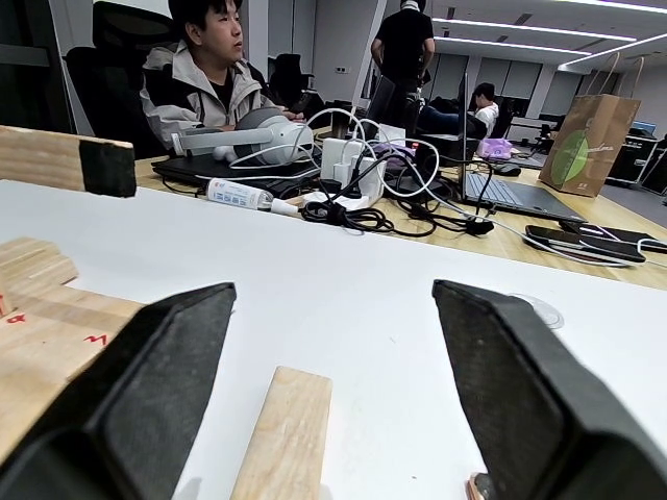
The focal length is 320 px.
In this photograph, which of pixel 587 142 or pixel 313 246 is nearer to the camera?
pixel 313 246

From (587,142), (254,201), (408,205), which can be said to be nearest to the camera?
(254,201)

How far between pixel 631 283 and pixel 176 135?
80.8 cm

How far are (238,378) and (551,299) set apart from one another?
0.333 metres

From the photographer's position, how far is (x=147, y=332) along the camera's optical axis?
0.208 feet

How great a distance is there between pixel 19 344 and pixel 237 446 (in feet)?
0.461

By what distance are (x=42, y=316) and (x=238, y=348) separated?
4.92 inches

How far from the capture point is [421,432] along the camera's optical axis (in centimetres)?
18.4

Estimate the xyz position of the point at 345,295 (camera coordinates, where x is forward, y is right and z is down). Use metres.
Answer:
(0.303, 0.012, 0.025)

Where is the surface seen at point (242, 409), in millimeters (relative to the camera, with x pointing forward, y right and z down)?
(182, -52, 81)

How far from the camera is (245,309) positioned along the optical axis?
261 mm

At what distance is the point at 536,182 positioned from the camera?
105.3 centimetres

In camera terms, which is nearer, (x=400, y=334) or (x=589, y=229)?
(x=400, y=334)

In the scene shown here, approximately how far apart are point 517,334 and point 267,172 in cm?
62.4

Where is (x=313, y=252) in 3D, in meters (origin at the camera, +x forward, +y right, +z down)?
(0.377, -0.023, -0.020)

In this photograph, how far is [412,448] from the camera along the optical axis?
0.176m

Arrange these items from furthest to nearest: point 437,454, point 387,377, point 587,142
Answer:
point 587,142
point 387,377
point 437,454

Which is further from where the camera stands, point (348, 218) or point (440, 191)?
point (440, 191)

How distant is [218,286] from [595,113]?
45.60 inches

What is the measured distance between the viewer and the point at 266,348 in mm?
225

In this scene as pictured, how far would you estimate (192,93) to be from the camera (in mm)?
981

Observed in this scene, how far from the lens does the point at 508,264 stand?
41.3 centimetres

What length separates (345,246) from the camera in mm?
403
